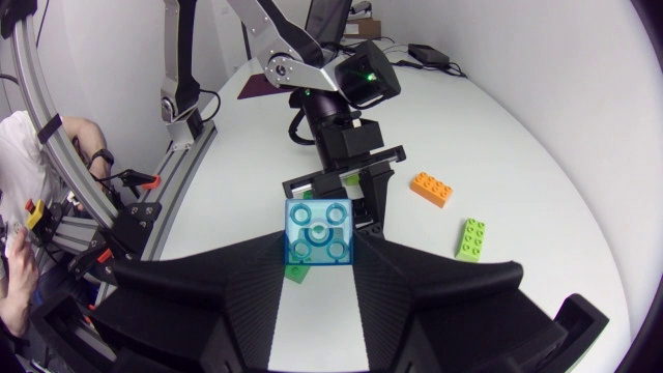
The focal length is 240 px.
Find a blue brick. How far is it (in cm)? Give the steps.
Position in the image: (322, 233)
Opposite edges: (319, 199), (319, 265)
Size in pixels = 265 - 199 = 66 px
Real size ~ 3.1 cm
Depth = focal length * real size / size in pixels = 240 * 3.1 / 66 = 11.3 cm
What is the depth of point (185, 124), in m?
0.422
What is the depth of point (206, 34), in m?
2.003
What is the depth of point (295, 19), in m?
2.239
